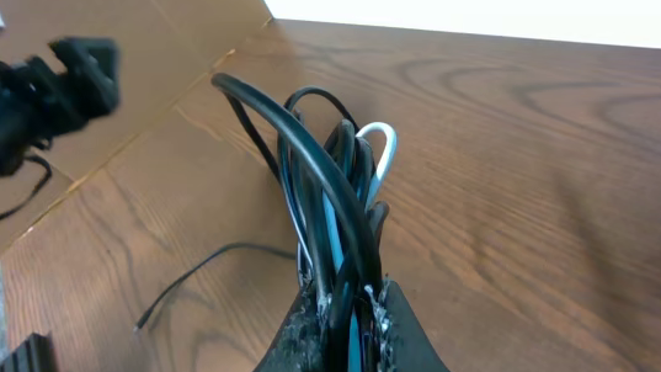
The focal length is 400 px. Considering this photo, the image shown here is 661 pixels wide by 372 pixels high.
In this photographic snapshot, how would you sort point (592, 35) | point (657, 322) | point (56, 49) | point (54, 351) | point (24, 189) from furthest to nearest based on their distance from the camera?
point (24, 189)
point (54, 351)
point (592, 35)
point (56, 49)
point (657, 322)

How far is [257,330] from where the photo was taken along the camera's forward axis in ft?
1.425

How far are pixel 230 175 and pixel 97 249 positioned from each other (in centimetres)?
26.2

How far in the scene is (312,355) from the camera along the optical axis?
0.216 ft

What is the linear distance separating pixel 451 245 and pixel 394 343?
34.5 centimetres

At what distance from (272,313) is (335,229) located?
1.213 feet

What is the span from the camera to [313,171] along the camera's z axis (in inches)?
3.79

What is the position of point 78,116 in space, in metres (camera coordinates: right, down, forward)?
(-0.209, -0.058, 0.333)

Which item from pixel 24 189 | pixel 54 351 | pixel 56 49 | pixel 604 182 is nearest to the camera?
pixel 56 49

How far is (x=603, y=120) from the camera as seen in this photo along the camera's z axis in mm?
404

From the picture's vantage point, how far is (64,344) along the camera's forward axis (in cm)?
56.2

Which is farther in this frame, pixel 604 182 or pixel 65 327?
pixel 65 327

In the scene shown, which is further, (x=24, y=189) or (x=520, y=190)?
(x=24, y=189)

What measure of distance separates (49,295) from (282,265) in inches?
17.40

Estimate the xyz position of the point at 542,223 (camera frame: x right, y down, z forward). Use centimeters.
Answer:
(19.7, 3.5, 36.6)

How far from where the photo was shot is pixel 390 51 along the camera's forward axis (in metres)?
0.670

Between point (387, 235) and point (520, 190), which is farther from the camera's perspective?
point (387, 235)

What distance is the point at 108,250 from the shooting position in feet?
2.170

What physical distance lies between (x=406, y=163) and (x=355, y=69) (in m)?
0.264

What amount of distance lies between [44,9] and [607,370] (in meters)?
0.969

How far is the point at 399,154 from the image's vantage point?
505 mm

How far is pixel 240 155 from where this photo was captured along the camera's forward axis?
0.665m

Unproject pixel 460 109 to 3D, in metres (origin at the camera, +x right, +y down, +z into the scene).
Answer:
(0.168, -0.099, 0.506)
